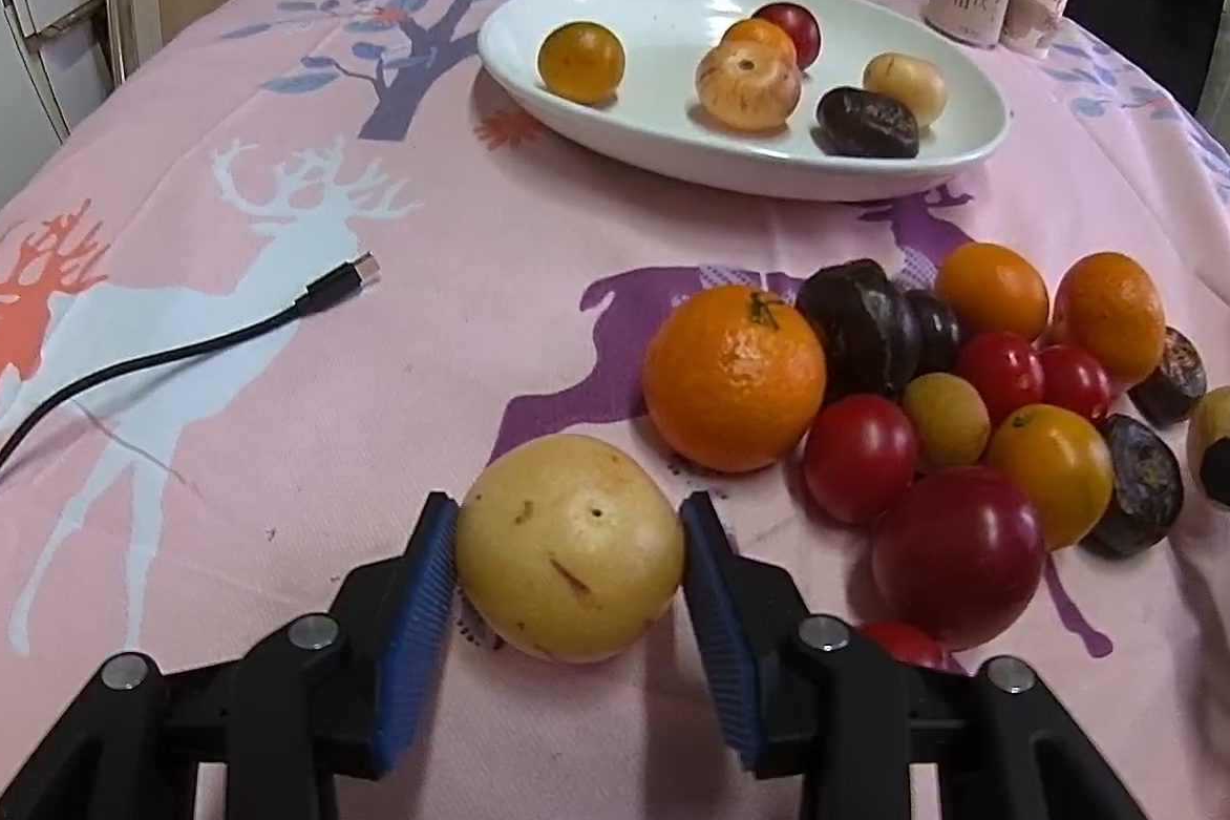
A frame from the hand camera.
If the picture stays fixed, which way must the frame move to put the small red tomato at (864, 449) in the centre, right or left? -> right
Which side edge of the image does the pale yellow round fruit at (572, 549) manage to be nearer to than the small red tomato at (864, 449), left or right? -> left
